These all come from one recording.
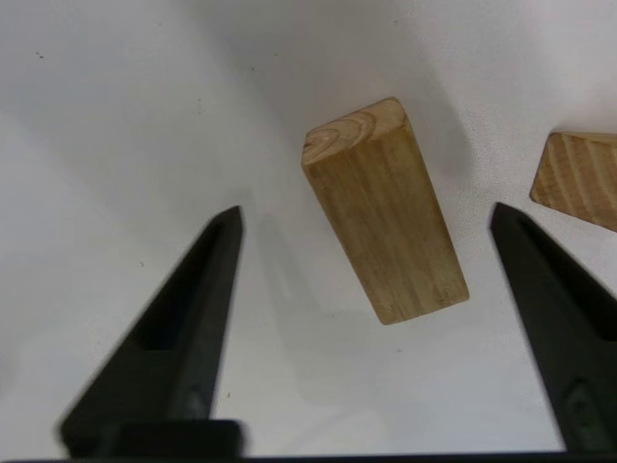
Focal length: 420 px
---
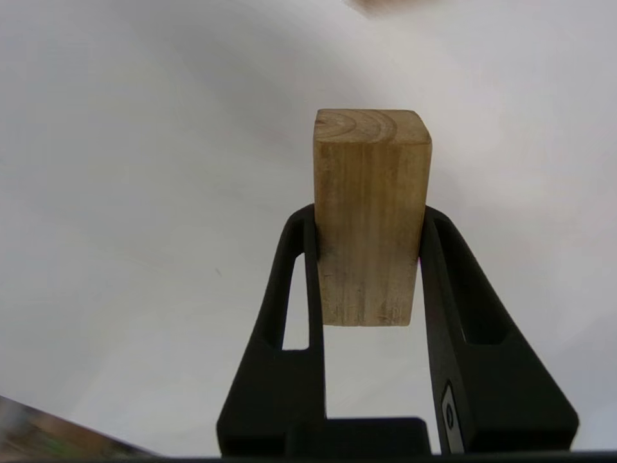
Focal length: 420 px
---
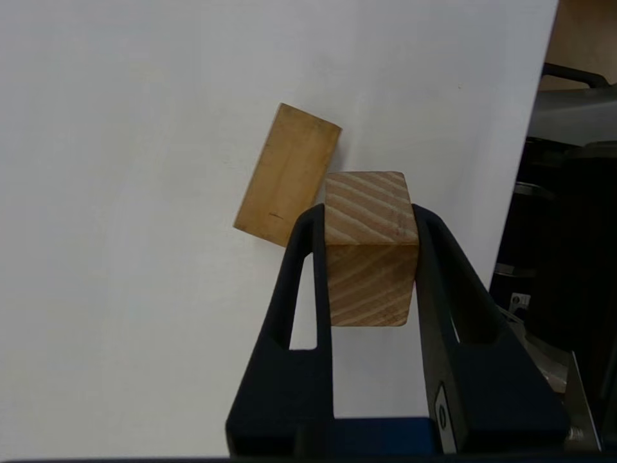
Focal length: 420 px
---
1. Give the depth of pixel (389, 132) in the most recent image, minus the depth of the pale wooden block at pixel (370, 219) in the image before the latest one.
11.9 centimetres
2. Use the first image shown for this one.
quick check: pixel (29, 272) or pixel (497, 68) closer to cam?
pixel (497, 68)
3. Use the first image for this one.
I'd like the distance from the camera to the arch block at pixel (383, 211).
10.9 centimetres
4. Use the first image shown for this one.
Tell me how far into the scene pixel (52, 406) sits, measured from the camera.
20.8 centimetres
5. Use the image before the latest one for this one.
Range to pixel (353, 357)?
27.7 centimetres
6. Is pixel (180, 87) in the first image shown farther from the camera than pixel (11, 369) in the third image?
nope
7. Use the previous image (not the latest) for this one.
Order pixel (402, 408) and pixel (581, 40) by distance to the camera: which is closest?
pixel (581, 40)
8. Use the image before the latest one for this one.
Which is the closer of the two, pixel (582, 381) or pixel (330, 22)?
pixel (330, 22)
